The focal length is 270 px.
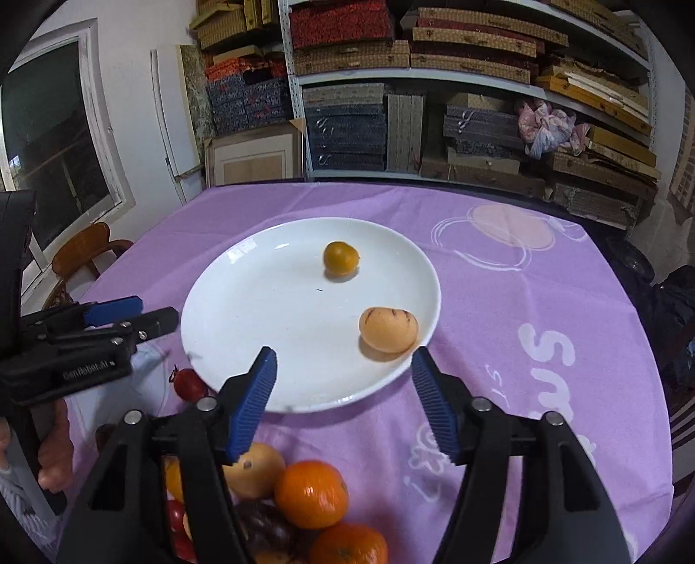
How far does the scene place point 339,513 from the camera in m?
0.111

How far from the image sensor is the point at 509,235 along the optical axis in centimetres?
35.2

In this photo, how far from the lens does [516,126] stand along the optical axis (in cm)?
83.3

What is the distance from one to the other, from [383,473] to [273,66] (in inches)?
69.16

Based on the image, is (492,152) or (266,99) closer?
(492,152)

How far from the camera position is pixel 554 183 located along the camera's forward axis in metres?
0.841

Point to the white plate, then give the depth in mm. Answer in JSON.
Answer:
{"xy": [243, 313], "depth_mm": 270}

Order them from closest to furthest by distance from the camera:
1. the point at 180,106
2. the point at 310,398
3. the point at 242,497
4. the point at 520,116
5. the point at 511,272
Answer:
1. the point at 242,497
2. the point at 310,398
3. the point at 511,272
4. the point at 520,116
5. the point at 180,106

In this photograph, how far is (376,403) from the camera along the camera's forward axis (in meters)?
0.191

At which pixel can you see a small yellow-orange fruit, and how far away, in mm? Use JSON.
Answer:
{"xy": [341, 259], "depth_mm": 282}

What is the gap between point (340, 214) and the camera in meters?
0.415

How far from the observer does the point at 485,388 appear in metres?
0.178

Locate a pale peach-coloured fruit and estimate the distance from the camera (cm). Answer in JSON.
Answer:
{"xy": [388, 329], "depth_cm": 19.1}

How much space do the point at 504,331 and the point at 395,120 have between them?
1147mm

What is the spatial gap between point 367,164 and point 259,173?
55.7 cm

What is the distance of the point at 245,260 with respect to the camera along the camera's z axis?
31.8 centimetres

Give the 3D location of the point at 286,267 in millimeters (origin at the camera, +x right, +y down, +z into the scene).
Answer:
(-69, -21, 319)

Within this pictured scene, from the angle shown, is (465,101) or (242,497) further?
(465,101)

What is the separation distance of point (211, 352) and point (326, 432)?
0.418 feet

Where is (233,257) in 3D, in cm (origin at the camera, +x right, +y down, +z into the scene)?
(-13.8, -3.4, 31.2)
